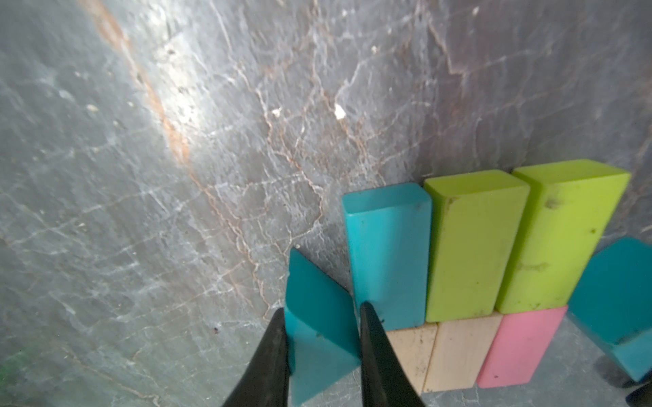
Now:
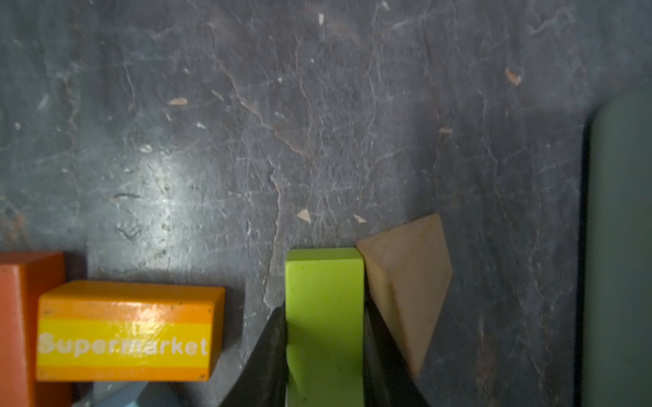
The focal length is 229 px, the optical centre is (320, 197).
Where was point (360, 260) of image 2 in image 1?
moved
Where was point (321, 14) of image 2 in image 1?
out of view
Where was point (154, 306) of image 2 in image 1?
out of view
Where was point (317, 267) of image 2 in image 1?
moved
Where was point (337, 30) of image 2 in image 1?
out of view
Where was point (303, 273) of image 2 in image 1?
moved
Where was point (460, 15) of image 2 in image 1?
out of view
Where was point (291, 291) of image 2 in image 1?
moved
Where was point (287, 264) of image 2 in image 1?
moved
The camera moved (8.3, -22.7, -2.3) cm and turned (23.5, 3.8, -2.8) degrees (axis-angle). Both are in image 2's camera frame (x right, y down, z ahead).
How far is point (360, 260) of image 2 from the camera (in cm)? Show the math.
Same point in image 1: it moved, so can't triangulate
Depth by eye ≈ 8.5 cm
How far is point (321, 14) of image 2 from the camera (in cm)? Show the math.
Same point in image 1: out of view, so can't triangulate
Depth by eye ≈ 9.3 cm
